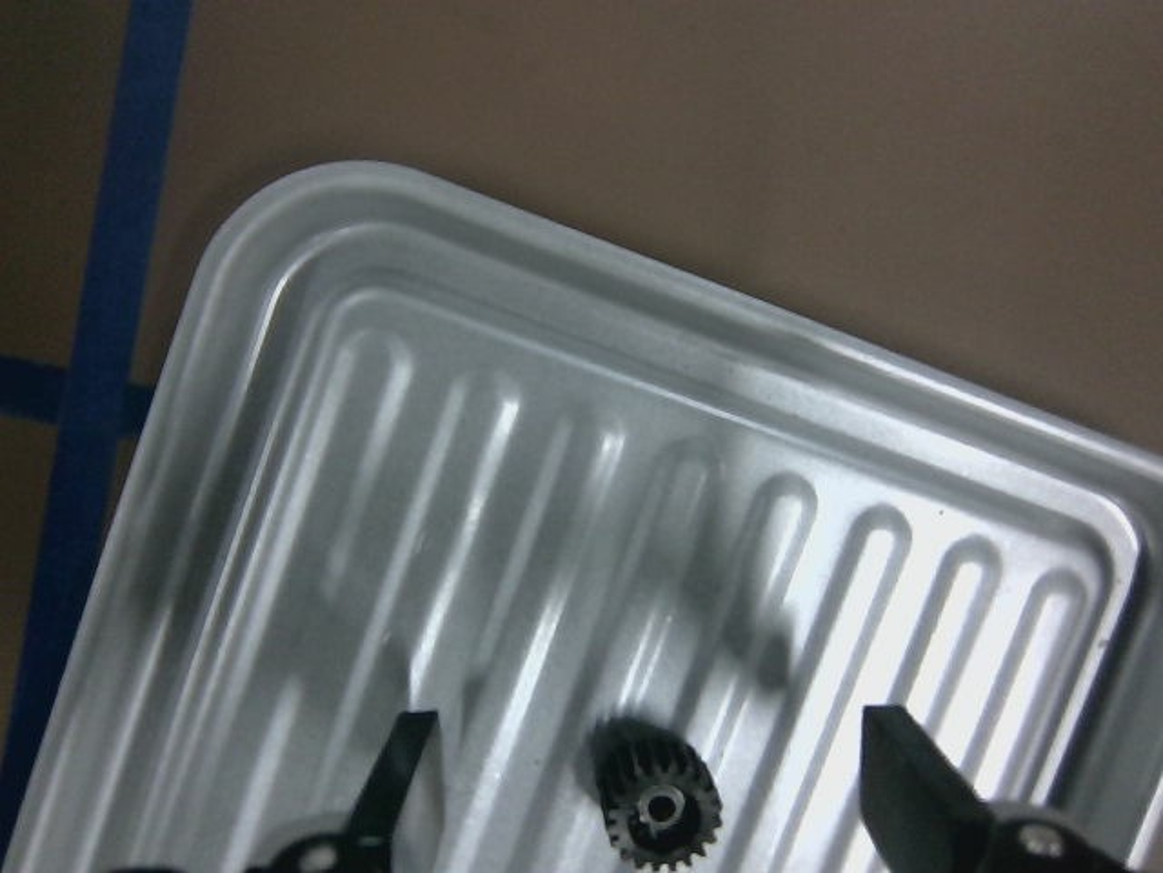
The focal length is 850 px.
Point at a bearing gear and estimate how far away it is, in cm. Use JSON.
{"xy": [656, 786], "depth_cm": 15.5}
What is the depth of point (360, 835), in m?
0.107
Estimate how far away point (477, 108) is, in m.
0.150
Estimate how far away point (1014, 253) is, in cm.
16.5
